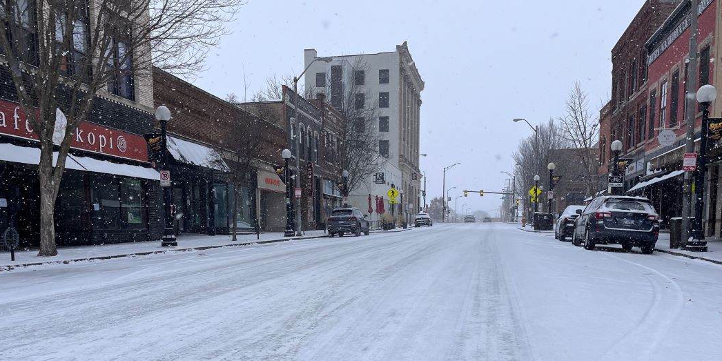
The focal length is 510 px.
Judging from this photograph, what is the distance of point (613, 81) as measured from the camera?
41.6 metres

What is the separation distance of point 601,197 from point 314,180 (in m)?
27.1

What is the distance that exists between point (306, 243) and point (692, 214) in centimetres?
1364

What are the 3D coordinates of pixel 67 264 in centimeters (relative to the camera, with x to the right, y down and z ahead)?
(-693, 197, 1181)

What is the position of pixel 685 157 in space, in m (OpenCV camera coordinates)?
(9.91, -0.71, 15.76)

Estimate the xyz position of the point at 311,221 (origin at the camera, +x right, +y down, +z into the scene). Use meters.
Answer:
(-3.88, 3.24, 39.57)

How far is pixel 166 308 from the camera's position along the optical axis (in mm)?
5588

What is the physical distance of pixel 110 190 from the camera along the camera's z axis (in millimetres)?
19637

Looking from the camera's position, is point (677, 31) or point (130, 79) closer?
point (130, 79)

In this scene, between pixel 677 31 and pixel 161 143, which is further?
pixel 677 31

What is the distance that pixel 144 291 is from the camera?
269 inches

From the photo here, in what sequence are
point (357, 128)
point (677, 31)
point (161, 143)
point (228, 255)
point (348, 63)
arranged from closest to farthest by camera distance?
1. point (228, 255)
2. point (161, 143)
3. point (677, 31)
4. point (357, 128)
5. point (348, 63)

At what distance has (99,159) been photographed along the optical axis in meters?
18.9

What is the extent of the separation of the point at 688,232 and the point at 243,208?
73.1 feet

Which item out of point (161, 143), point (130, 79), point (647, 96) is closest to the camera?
point (161, 143)

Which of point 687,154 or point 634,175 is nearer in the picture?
point 687,154

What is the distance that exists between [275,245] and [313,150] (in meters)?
22.8

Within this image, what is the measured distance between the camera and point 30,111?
1254 centimetres

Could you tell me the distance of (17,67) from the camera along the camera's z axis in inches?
531

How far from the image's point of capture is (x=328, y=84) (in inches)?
2258

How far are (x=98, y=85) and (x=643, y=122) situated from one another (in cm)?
3178

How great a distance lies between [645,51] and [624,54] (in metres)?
5.12

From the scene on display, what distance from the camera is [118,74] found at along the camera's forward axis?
14.3 meters
